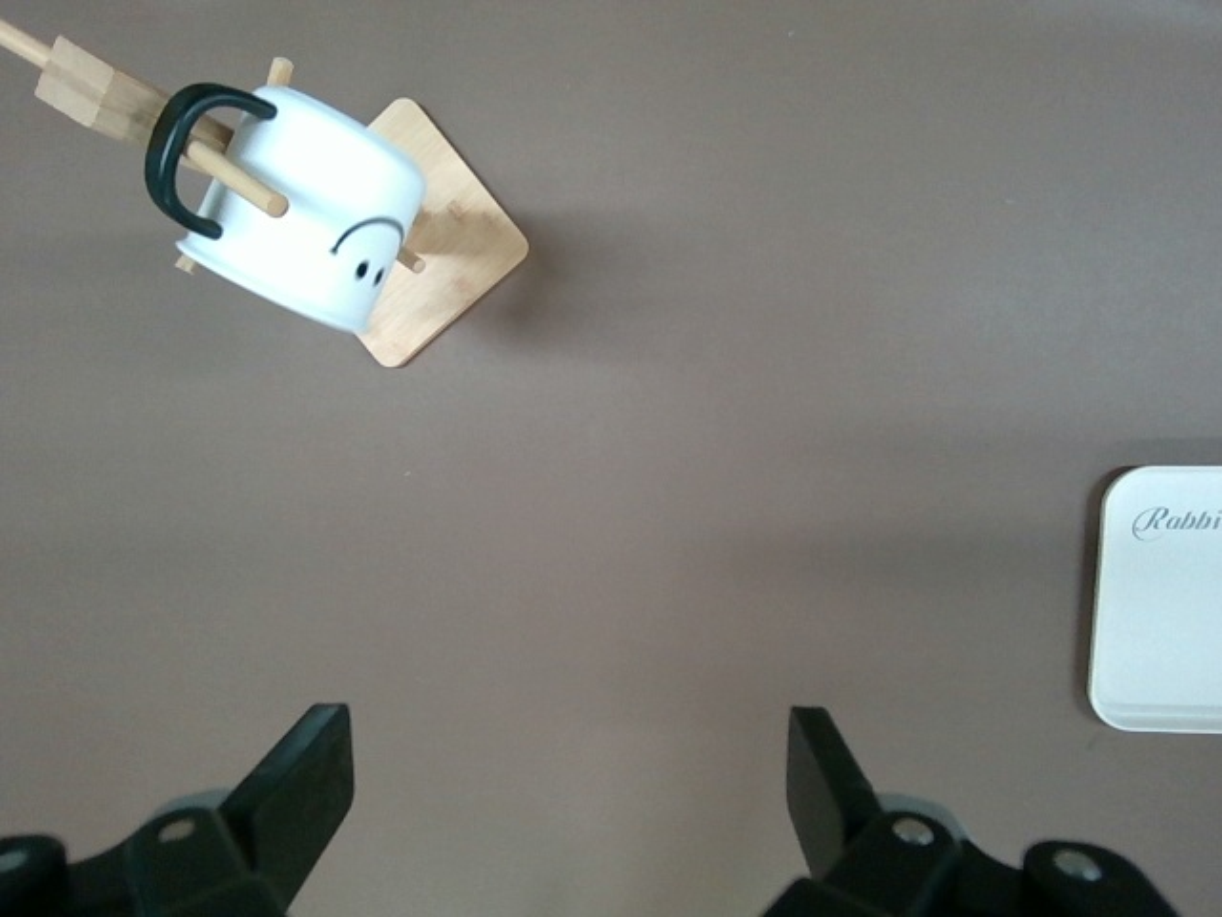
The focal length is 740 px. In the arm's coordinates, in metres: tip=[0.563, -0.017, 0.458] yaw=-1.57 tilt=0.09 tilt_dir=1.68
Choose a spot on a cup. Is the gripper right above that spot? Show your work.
Cup: at (306, 211)
Spot straight below the gripper: (655, 486)
Offset right in the picture ≈ -0.130 m
Offset up in the picture ≈ 0.155 m
Picture right, in the arm's axes = (cos(yaw), sin(yaw)) = (cos(-1.57), sin(-1.57)) = (0.001, -1.000)
Picture up, in the arm's axes = (-sin(yaw), cos(yaw)) = (1.000, 0.001)
Move = offset right × picture right + offset up × picture up = -0.130 × (0.001, -1.000) + 0.155 × (1.000, 0.001) = (0.155, 0.130) m
Goal = tip + move = (0.563, -0.017) + (0.155, 0.130) = (0.718, 0.113) m
Distance to move = √(0.155² + 0.130²) = 0.202 m
Lined up (within 0.02 m)? 0.202 ≥ 0.02, so no
